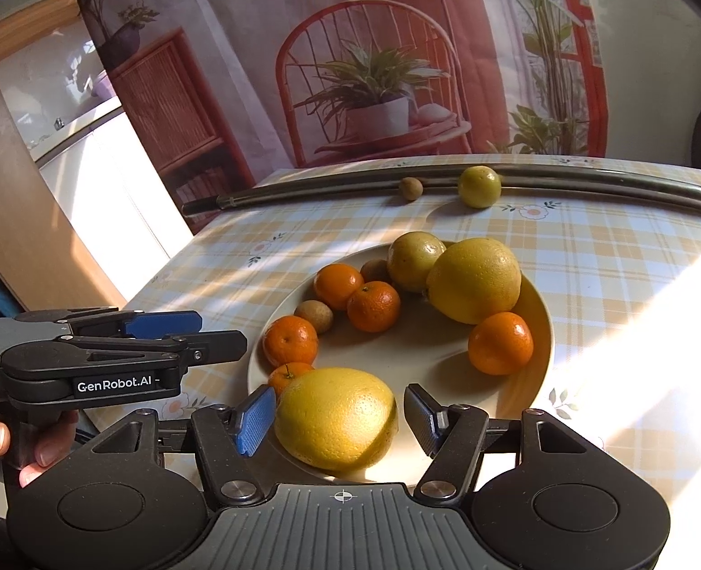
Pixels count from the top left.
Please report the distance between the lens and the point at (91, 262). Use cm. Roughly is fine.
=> Roughly 92 cm from the viewpoint.
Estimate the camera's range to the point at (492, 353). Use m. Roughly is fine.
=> The camera is 0.17 m from the point at (492, 353).
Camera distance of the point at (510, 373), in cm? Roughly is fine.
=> It's about 17 cm away.
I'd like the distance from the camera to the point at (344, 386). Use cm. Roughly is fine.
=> That's 13 cm.
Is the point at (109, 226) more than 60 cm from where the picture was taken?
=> yes
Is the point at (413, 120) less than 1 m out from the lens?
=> yes
